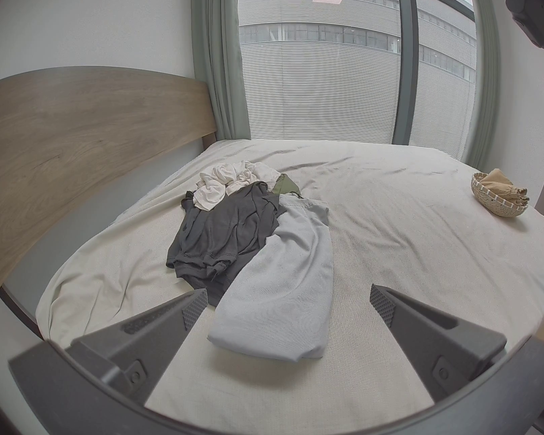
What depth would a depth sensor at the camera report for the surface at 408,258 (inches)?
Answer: The depth is 11.4in.
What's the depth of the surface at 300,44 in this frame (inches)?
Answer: Estimated at 36.2in.
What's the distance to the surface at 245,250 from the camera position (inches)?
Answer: The camera is 11.3in from the surface at 245,250.
